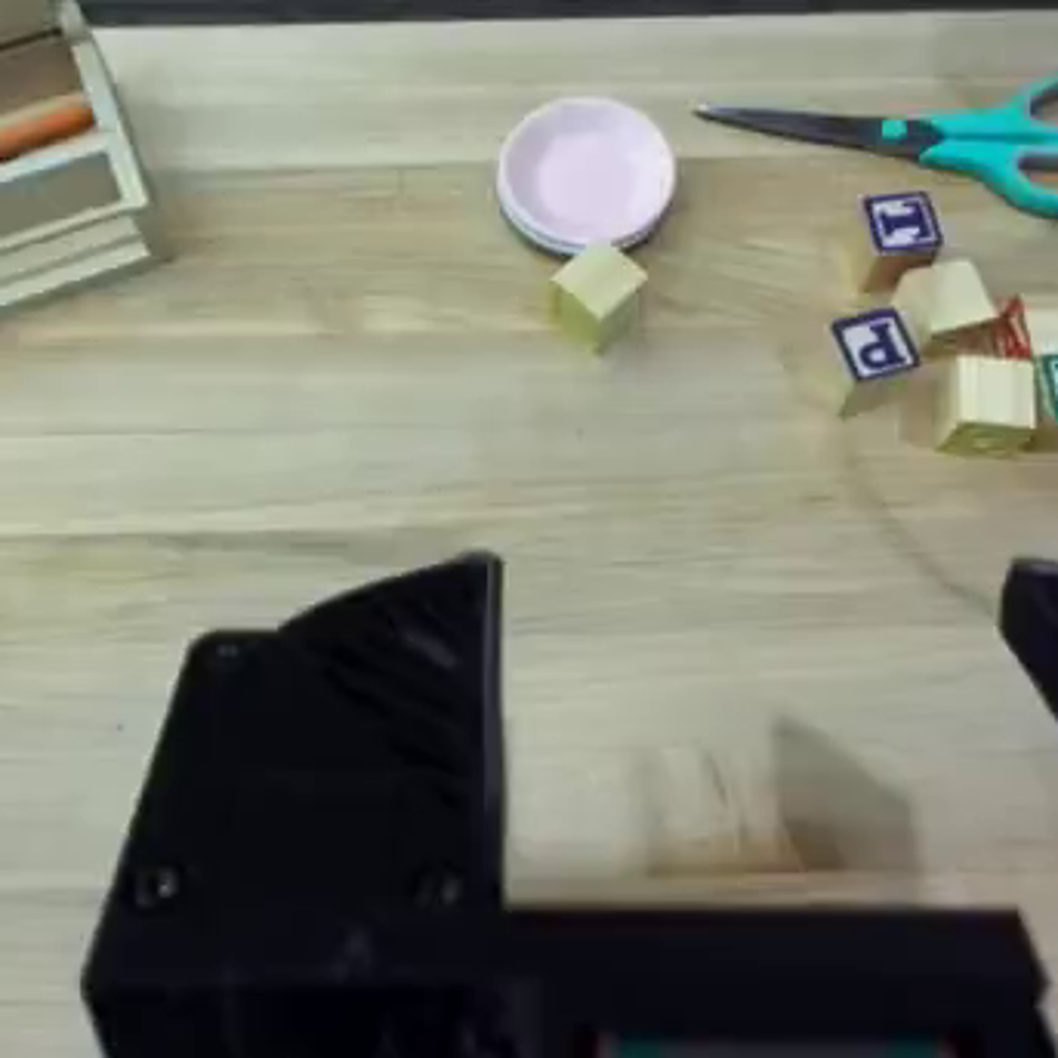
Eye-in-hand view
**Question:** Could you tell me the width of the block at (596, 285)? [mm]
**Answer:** 35 mm.

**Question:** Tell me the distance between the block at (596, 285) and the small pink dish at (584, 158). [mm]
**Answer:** 90 mm.

